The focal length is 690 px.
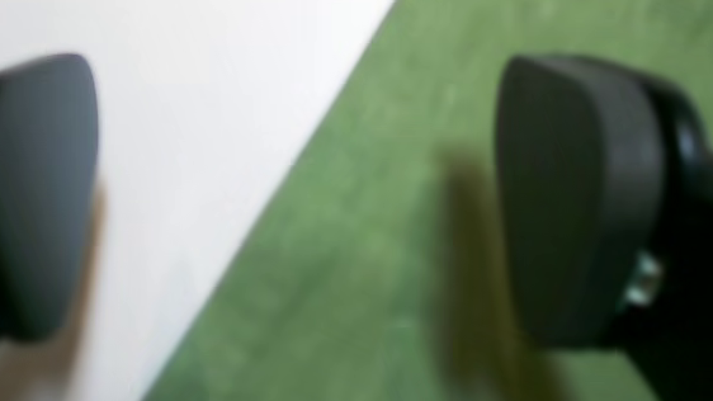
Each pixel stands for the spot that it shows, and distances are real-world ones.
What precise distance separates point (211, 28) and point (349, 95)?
3.7 cm

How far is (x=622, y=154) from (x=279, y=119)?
9.0cm

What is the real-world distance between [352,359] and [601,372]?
47 mm

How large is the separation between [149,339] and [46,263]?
2.39 inches

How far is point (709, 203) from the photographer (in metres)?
0.074

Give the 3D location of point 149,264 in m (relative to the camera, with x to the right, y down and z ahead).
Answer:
(-0.044, 0.013, 0.145)

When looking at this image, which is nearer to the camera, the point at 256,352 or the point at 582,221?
the point at 582,221

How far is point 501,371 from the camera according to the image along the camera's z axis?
136mm

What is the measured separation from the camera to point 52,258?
0.086 m

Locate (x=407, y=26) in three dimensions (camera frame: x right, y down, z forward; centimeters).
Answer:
(1.1, -3.9, 15.3)

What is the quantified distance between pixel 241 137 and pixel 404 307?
50mm

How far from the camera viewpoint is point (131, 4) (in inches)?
6.21

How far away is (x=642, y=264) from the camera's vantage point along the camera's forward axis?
7.8 centimetres

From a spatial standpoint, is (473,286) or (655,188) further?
(473,286)

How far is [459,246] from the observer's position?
0.465ft

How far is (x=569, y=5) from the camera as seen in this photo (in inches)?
5.99

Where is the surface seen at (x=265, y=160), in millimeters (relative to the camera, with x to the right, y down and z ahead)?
(-20, -9, 149)

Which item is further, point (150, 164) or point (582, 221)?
point (150, 164)

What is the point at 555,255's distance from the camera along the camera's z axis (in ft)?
0.280

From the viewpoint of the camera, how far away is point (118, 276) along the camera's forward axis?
145 mm
